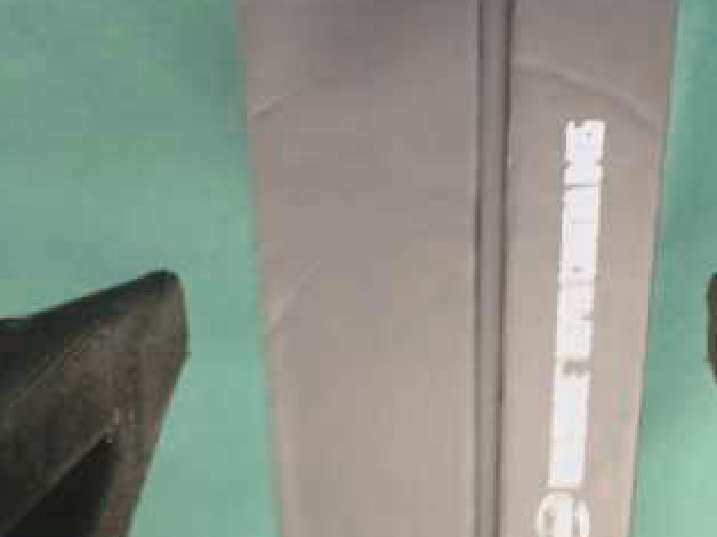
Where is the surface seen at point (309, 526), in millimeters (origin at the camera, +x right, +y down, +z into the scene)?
(-7, 40, 228)

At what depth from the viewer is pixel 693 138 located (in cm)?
28.2

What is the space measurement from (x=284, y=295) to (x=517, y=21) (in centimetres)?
5.2

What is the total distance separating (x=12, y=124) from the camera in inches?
11.88

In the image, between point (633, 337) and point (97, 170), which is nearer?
point (633, 337)

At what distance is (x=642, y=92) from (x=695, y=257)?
0.386 ft

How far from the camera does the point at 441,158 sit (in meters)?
0.193

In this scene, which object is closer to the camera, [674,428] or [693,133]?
[693,133]

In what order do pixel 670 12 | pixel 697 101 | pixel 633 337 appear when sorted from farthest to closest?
pixel 697 101 > pixel 633 337 > pixel 670 12

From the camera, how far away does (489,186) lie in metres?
0.194

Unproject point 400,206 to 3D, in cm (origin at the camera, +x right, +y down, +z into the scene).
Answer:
(0.6, -0.8, 19.7)

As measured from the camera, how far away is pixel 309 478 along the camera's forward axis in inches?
8.80

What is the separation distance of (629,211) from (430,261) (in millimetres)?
28

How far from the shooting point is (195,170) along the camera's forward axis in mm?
301

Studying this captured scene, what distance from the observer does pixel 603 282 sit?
19.9cm

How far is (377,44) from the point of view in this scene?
7.30 inches

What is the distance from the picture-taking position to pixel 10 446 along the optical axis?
0.363ft

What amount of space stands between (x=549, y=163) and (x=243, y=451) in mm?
164

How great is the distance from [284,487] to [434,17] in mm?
80

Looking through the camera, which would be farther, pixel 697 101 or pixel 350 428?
pixel 697 101

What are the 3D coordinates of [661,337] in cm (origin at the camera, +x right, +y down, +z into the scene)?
(6.3, 1.4, 30.6)

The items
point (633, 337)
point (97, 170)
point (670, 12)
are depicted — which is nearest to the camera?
point (670, 12)
